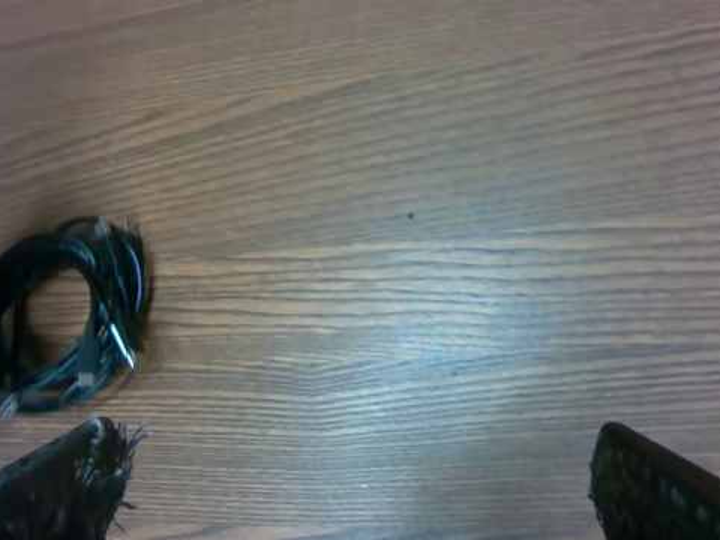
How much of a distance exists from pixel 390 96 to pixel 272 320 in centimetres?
17.0

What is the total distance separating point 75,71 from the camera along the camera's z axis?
1.301 ft

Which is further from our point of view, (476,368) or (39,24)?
(39,24)

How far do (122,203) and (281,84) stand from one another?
14.4 centimetres

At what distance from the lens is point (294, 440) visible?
0.286 metres

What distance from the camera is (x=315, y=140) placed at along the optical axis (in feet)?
1.095

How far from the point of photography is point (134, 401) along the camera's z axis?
1.025ft

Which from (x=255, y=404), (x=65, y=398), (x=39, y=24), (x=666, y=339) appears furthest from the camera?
(x=39, y=24)

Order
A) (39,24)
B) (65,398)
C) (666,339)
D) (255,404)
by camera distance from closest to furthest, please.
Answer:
1. (666,339)
2. (255,404)
3. (65,398)
4. (39,24)

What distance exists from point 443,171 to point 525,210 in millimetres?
57

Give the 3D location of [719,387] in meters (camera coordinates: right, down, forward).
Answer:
(0.187, 0.061, 0.248)

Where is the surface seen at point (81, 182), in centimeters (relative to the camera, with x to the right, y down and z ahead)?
(-20.9, -6.6, 36.6)

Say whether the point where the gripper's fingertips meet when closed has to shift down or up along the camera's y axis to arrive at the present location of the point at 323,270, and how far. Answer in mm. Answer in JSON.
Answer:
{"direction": "up", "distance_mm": 34}

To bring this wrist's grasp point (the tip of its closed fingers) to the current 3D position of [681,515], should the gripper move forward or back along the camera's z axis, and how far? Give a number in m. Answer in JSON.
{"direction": "back", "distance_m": 0.026}

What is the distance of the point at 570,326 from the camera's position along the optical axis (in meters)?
0.271

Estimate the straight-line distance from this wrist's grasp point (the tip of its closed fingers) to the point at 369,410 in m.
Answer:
0.192

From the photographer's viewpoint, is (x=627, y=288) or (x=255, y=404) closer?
(x=627, y=288)

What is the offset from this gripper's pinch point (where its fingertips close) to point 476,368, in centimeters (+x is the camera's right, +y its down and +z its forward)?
(6.5, 2.1, 18.0)

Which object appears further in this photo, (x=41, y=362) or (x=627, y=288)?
(x=41, y=362)

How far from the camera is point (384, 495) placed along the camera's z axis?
269 mm

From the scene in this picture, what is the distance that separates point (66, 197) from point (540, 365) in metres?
0.351

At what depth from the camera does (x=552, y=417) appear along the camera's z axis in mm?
261

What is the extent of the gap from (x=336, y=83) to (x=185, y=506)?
11.45 inches

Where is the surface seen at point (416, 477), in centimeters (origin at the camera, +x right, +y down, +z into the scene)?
(3.1, 11.5, 26.8)

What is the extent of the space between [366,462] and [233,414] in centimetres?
8.7

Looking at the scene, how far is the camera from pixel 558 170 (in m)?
0.294

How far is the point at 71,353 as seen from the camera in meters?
0.319
